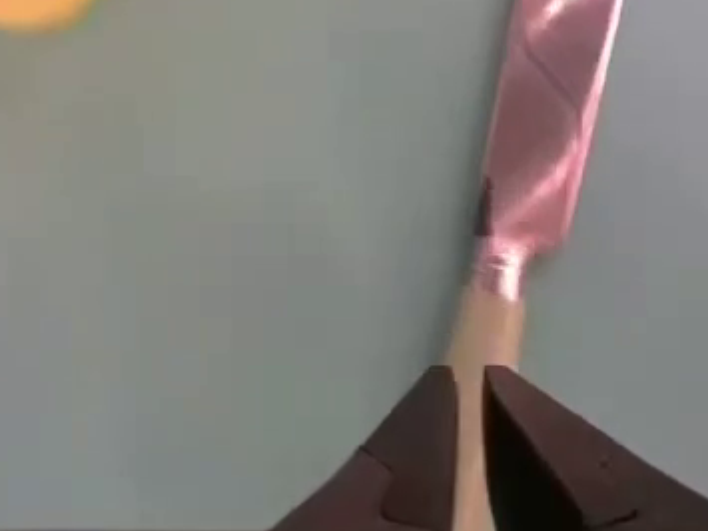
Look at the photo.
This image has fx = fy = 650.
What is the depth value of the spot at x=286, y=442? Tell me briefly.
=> 14.2 cm.
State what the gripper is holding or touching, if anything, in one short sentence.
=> The gripper's fingers are around or just above a pale handle.
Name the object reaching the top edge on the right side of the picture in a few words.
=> a knife or spatula with a shiny, pinkish blade
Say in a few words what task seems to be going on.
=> grasping a utensil by its handle
